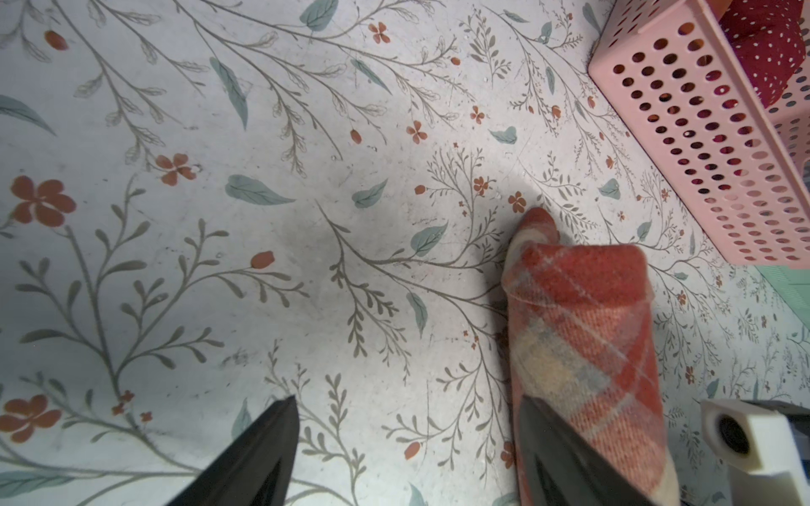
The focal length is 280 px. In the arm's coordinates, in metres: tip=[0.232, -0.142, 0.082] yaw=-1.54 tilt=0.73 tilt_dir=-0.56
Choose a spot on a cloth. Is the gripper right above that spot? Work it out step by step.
Cloth: at (578, 290)
Going straight down, the gripper lands at: (349, 364)
Gap right in the picture ≈ 0.105 m
Gap up in the picture ≈ 0.037 m
Picture right, in the arm's axes = (cos(yaw), sin(yaw)) = (cos(-1.54), sin(-1.54)) = (0.031, -1.000)
Picture up, in the arm's axes = (-sin(yaw), cos(yaw)) = (1.000, 0.031)
Move = gap right * picture right + gap up * picture up = 0.105 * (0.031, -1.000) + 0.037 * (1.000, 0.031) = (0.040, -0.104) m
Goal = tip + move = (0.232, -0.142) + (0.040, -0.104) = (0.272, -0.246) m
Distance to move = sqrt(0.040^2 + (-0.104)^2) = 0.111 m
Lined up (within 0.02 m)? 0.111 >= 0.02, so no
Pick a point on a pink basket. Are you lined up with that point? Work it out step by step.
Pink basket: at (665, 69)
Going straight down, the gripper lands at: (349, 364)
Gap right in the picture ≈ 0.244 m
Gap up in the picture ≈ 0.205 m
Picture right, in the arm's axes = (cos(yaw), sin(yaw)) = (cos(-1.54), sin(-1.54)) = (0.031, -1.000)
Picture up, in the arm's axes = (-sin(yaw), cos(yaw)) = (1.000, 0.031)
Move = gap right * picture right + gap up * picture up = 0.244 * (0.031, -1.000) + 0.205 * (1.000, 0.031) = (0.213, -0.238) m
Goal = tip + move = (0.232, -0.142) + (0.213, -0.238) = (0.445, -0.380) m
Distance to move = sqrt(0.213^2 + (-0.238)^2) = 0.319 m
Lined up (within 0.02 m)? 0.319 >= 0.02, so no
